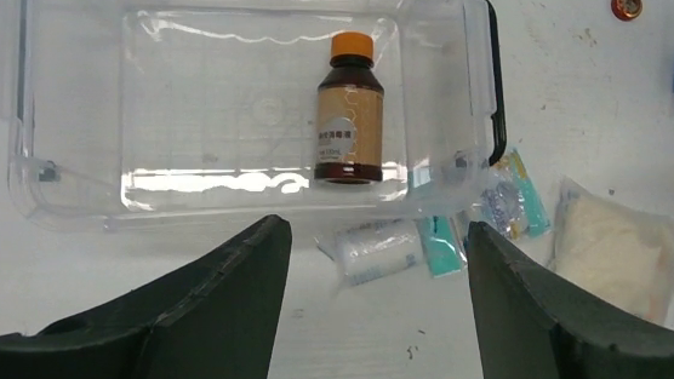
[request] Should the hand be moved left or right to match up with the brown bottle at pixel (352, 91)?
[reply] Left, no doubt.
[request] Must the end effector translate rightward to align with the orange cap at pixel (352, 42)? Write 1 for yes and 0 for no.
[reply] 0
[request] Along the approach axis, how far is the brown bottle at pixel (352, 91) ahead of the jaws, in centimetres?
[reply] I'd say 16.9 centimetres.
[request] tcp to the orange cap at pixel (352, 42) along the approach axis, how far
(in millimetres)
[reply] 205 millimetres forward.
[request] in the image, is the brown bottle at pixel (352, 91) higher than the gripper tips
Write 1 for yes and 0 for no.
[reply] 1.
